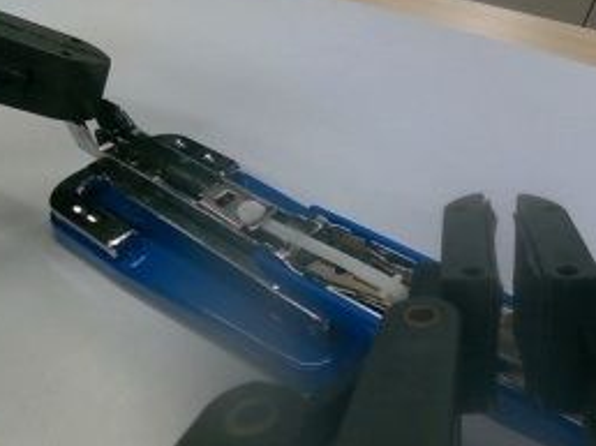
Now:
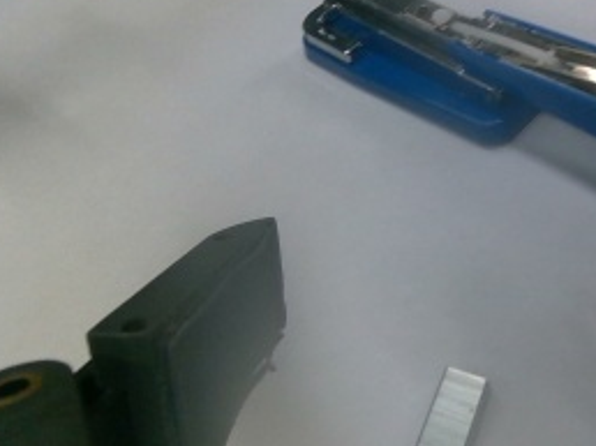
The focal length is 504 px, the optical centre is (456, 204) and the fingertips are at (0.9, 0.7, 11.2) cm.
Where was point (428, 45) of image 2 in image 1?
[229, 246]
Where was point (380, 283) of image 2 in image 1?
out of view
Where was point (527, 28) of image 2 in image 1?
[365, 238]
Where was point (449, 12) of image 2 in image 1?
[261, 206]
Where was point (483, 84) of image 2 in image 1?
[305, 308]
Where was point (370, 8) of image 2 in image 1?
[152, 186]
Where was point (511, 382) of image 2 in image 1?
out of view
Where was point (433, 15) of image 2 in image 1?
[239, 206]
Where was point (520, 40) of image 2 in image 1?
[356, 255]
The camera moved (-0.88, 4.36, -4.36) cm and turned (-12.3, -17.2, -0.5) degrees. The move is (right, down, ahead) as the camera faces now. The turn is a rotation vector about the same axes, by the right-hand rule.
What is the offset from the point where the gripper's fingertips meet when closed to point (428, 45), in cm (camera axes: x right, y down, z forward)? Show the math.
Match in image 1: (229, 246)
Lens distortion: small
Corrected for the turn = (229, 246) rotated by (12.3, 17.2, 0.5) degrees = (394, 136)
Parallax in y = 136 − 45 = 91 px
Pixels from centre = 136 − 204 = -68 px
Depth = (focal length × move down − pixels from centre × move ahead) ÷ parallax = (504 × 4.36 − (-68) × (-4.36)) ÷ 91 = (2197.44 − 296.48) ÷ 91 = 1900.96 ÷ 91 = 20.9 cm
Right of the camera = (x − centre x) × depth ÷ focal length = (428 − 456) × 20.9 ÷ 504 = -1.2 cm
Down from the camera = (y − centre y) × depth ÷ focal length = (45 − 204) × 20.9 ÷ 504 = -6.6 cm
Offset = (right, down, depth) − fingertips = (-1.2, -6.6, 20.9) − (0.9, 0.7, 11.2) = (-2.1, -7.3, 9.7) cm
Would closing now pinch that exact spot? no
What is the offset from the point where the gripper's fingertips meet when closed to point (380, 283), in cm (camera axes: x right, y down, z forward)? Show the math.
Match in image 1: out of view, so can't triangulate
Depth ≈ 17.2 cm
Right of the camera = (x − centre x) × depth ÷ focal length = (380 − 456) × 17.2 ÷ 504 = -2.6 cm
Down from the camera = (y − centre y) × depth ÷ focal length = (283 − 204) × 17.2 ÷ 504 = 2.7 cm
Offset = (right, down, depth) − fingertips = (-2.6, 2.7, 17.2) − (0.9, 0.7, 11.2) = (-3.5, 2.0, 6.0) cm
Would closing now pinch that exact spot? no
